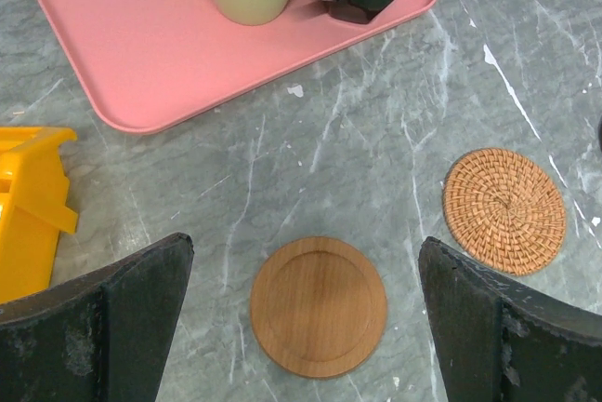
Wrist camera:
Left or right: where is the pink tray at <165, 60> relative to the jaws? Left
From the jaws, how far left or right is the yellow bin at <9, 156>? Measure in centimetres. Left 14.6 centimetres
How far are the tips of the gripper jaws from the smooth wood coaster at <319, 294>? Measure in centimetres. 12.5 centimetres
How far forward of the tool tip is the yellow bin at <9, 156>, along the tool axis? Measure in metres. 0.055 metres
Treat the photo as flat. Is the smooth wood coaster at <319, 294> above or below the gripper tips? Below
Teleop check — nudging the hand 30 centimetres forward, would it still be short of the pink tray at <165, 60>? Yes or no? No
